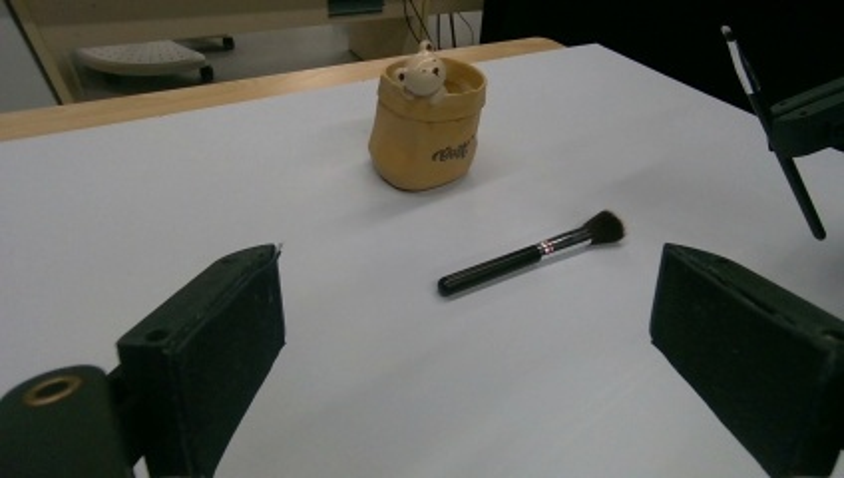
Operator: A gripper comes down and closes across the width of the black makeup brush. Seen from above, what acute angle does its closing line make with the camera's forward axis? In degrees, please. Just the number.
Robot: 25
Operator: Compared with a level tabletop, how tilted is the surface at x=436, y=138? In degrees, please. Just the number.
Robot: 83
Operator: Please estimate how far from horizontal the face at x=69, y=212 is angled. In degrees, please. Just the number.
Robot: 0
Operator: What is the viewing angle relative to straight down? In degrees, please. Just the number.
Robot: 47
